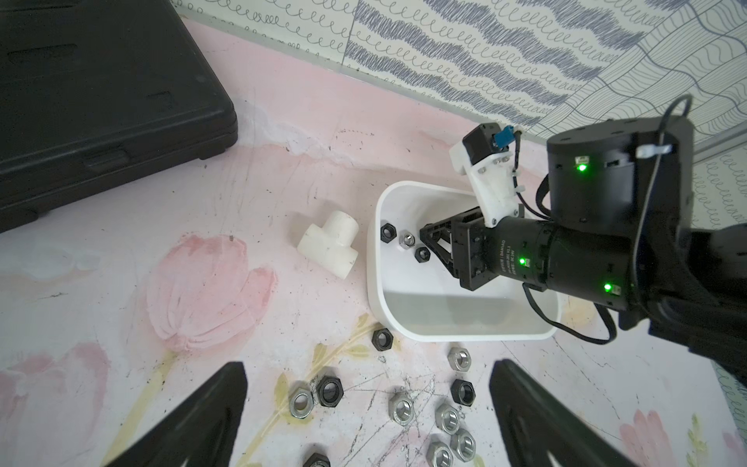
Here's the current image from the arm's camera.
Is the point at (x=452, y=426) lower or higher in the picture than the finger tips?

The point at (x=452, y=426) is lower in the picture.

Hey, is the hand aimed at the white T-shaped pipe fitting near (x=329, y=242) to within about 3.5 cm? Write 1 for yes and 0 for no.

0

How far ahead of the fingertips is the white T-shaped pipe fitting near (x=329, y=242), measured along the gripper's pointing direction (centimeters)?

I'd say 18.7 cm.

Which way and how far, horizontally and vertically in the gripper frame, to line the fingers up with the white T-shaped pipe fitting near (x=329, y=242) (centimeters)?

Go 4.4 cm to the left and 5.4 cm down.

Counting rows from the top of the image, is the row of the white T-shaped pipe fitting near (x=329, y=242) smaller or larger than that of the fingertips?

The row number is smaller for the white T-shaped pipe fitting near (x=329, y=242).

